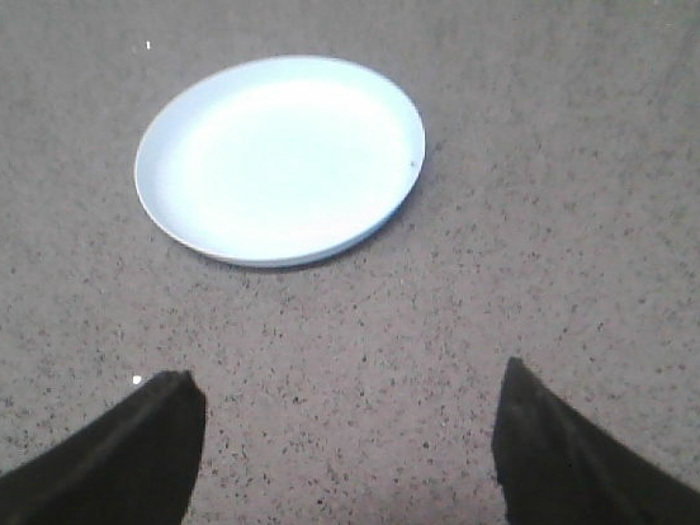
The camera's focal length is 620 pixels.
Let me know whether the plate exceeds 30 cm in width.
No.
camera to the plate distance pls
The picture puts the plate at a depth of 41 cm.
